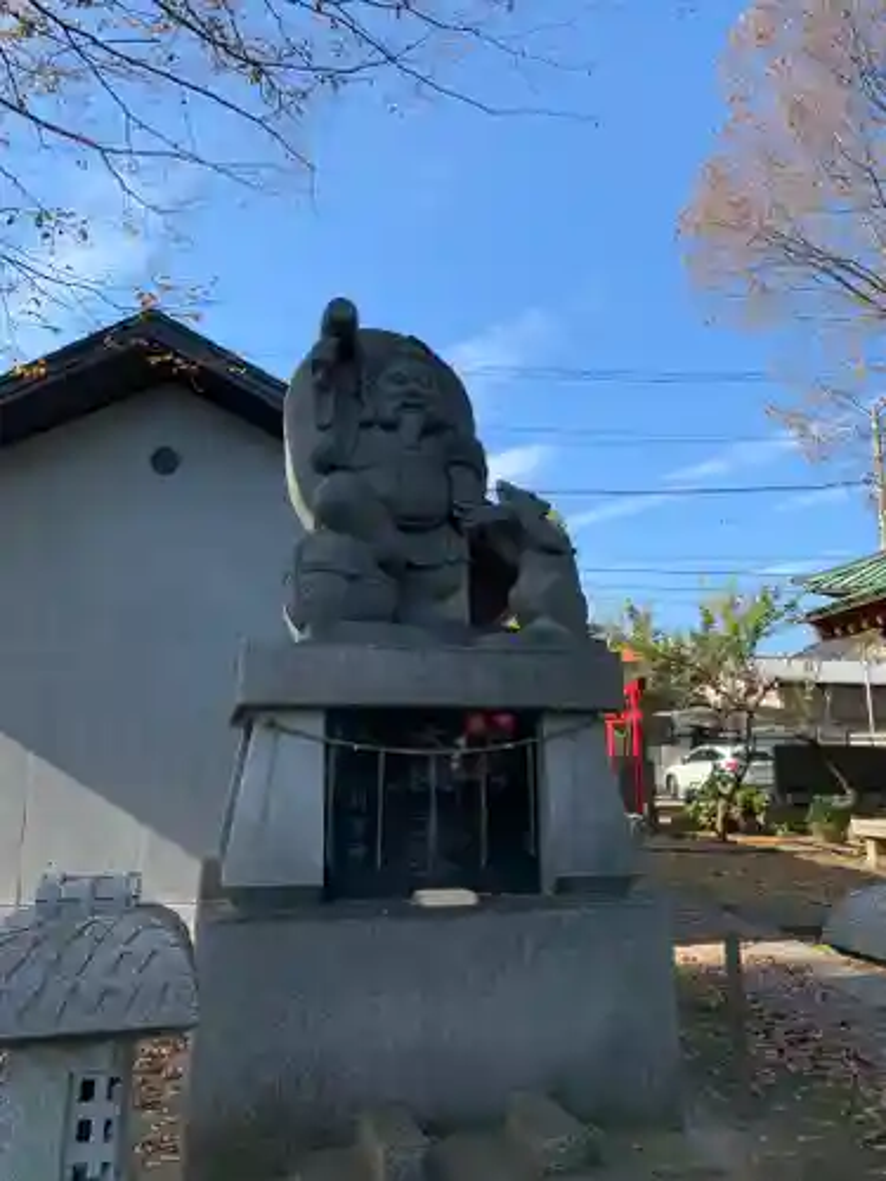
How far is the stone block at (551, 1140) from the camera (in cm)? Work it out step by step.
Edge pixels: (508, 1103), (597, 1165)
Actual span ~ 35.8 cm
Apparent span = sqrt((597 - 508)**2 + (1165 - 1103)**2) = 108 px
Focal length ~ 990 px
Depth = focal length * actual span / apparent span = 990 * 35.8 / 108 = 328.2 cm
